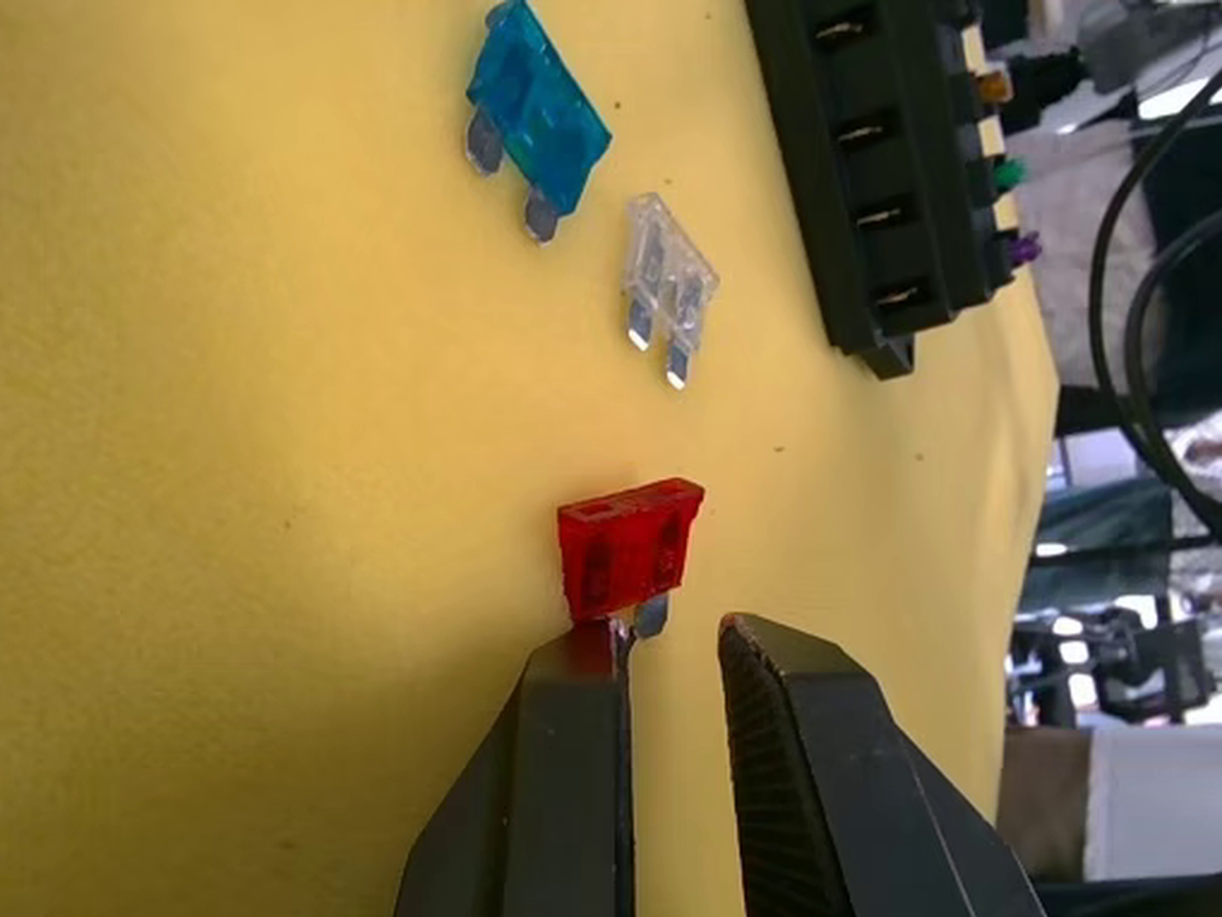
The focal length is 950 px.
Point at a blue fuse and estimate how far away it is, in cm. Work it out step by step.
Position in the image: (536, 138)
Endpoints: (481, 51), (577, 203)
Apparent size = √((577 - 481)² + (203 - 51)²) = 180 px
Physical size ≈ 1.9 cm
Depth = focal length · physical size / apparent size = 950 · 1.9 / 180 = 10.0 cm
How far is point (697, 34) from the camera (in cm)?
14.8
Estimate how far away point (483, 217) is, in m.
0.097
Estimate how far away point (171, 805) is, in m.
0.062
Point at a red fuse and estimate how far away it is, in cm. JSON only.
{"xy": [630, 548], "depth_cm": 10.2}
